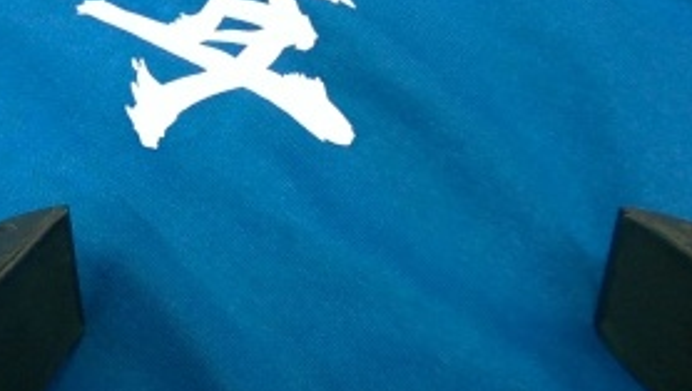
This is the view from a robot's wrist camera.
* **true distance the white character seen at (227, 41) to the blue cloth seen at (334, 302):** 0.057 meters.
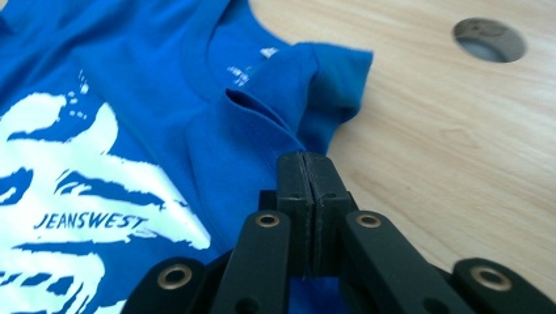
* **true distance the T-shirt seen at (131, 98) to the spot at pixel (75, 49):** 0.061 meters.
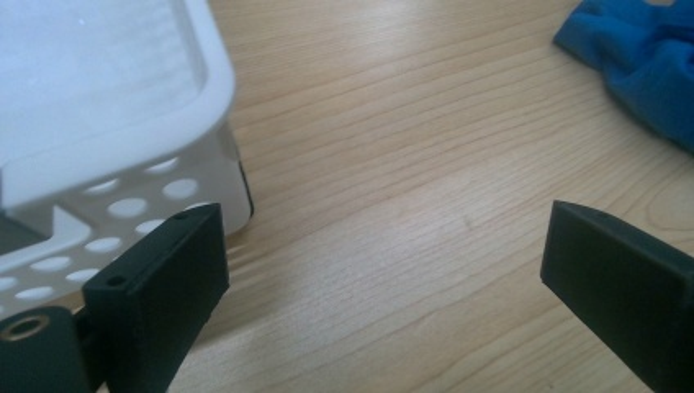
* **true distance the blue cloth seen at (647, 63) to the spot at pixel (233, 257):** 0.214 meters.
